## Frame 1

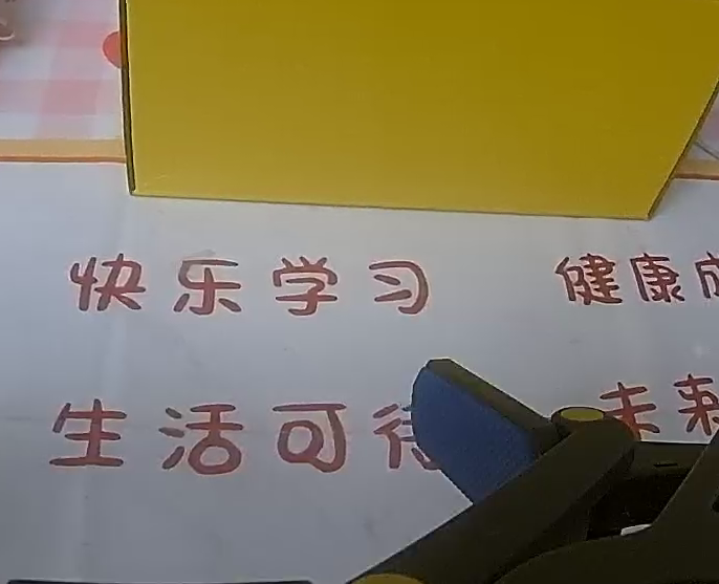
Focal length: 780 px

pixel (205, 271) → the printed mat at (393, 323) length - 7.4 centimetres
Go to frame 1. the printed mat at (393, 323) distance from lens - 29.6 centimetres
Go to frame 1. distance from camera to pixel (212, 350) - 27.4 centimetres
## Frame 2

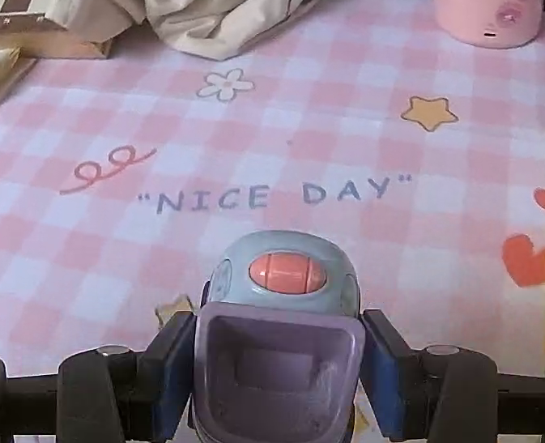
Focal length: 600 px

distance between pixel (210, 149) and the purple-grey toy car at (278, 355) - 26.5 centimetres
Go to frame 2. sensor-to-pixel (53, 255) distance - 32.5 centimetres
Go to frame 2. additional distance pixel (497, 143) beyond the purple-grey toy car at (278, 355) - 22.8 centimetres
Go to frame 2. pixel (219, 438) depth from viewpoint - 11.4 centimetres
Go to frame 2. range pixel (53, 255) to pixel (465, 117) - 26.1 centimetres
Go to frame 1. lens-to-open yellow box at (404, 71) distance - 27.2 centimetres
